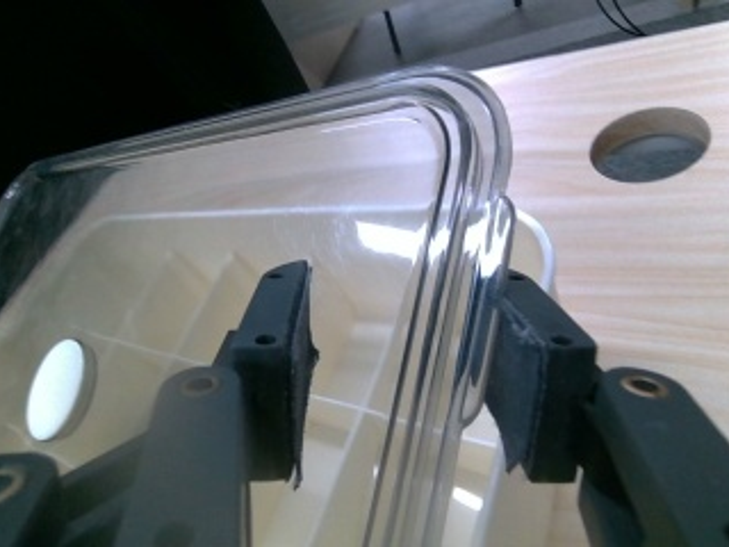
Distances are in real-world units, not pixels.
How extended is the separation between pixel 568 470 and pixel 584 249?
0.555 feet

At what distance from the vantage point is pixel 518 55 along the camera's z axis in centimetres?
141.1

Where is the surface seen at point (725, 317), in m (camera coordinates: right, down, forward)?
(0.130, 0.016, 0.182)

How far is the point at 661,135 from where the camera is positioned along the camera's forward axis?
253 millimetres

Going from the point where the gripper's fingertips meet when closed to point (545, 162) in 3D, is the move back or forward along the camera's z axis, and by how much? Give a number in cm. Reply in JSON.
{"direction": "forward", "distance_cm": 15.2}

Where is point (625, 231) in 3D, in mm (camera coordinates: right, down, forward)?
(114, -19, 221)

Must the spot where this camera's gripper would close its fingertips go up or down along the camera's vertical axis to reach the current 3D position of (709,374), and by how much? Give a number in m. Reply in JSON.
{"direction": "down", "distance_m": 0.029}

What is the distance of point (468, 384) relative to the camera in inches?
3.41

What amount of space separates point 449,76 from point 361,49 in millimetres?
1979

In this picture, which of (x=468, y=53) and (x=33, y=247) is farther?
(x=468, y=53)

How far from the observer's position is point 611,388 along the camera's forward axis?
0.230ft

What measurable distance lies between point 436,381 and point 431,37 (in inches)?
72.12

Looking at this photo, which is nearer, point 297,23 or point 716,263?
point 716,263

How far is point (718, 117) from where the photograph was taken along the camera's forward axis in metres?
0.23

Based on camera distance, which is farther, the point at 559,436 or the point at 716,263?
the point at 716,263

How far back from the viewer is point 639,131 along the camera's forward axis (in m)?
0.26

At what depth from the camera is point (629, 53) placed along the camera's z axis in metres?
0.28

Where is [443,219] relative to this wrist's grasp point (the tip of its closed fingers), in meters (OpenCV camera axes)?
(0.010, -0.017, -0.018)

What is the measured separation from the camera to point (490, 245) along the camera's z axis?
0.299ft

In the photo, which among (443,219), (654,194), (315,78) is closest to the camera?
(443,219)

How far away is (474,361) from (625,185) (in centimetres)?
18.7

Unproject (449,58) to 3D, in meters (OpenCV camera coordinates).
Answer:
(0.270, -0.683, 1.574)

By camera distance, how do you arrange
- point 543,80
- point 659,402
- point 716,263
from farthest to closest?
point 543,80 → point 716,263 → point 659,402

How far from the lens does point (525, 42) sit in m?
1.43

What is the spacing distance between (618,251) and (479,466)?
109 mm

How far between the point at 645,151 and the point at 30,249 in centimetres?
33.3

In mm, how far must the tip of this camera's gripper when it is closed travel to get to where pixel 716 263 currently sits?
155
